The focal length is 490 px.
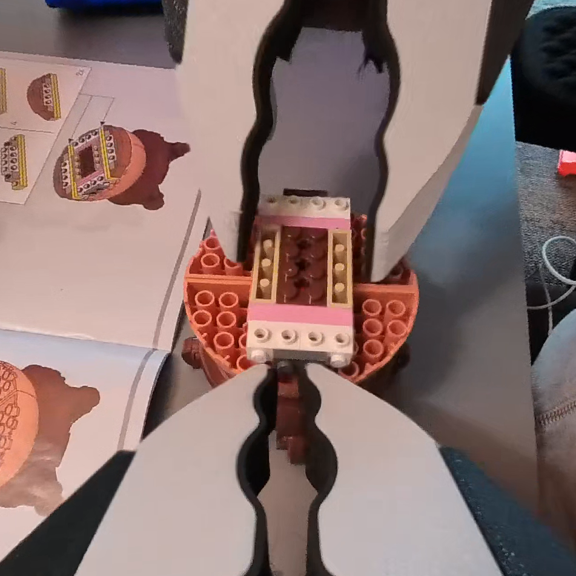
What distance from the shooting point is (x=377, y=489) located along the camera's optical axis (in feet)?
0.261

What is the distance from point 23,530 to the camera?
16.6cm

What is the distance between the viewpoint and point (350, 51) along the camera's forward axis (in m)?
0.358

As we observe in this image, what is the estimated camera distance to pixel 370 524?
72 mm

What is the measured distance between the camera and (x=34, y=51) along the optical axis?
351 millimetres

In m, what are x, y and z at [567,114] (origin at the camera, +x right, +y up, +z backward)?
(0.186, 0.107, -0.362)

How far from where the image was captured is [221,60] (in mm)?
151

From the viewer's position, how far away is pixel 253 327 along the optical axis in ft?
0.493

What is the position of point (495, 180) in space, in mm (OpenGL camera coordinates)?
(114, 53, -290)

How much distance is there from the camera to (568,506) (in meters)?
0.193

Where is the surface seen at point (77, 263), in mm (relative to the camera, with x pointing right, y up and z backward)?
(-103, 8, -247)

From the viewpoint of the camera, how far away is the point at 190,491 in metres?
0.080
